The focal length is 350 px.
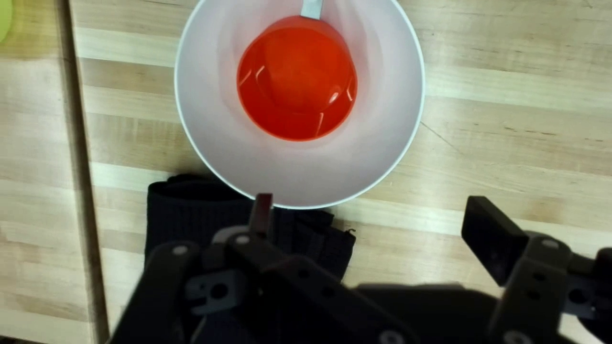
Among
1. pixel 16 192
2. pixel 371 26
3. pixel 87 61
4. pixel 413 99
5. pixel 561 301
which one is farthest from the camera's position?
pixel 16 192

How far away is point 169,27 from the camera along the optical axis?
312 mm

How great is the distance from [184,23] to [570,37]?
31.8 cm

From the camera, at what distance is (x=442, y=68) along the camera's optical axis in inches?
11.69

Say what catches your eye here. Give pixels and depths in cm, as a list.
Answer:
- bowl (306, 172): 30.7 cm

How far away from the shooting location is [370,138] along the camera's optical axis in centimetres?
29.5

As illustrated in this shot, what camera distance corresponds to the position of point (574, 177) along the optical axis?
0.313m

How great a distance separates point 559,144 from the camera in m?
0.305

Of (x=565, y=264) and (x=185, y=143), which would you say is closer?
(x=565, y=264)

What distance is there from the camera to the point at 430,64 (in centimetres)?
29.7

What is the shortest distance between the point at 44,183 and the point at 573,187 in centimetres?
52.8

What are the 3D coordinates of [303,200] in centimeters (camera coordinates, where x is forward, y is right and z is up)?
(27.7, -0.2, -2.2)

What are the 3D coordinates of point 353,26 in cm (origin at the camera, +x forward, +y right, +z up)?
(29.6, 3.9, 12.3)

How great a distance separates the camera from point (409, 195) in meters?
0.337

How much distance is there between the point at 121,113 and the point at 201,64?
0.129 meters

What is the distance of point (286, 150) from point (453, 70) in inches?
6.27

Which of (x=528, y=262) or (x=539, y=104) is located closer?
(x=528, y=262)

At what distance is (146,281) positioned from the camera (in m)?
0.093
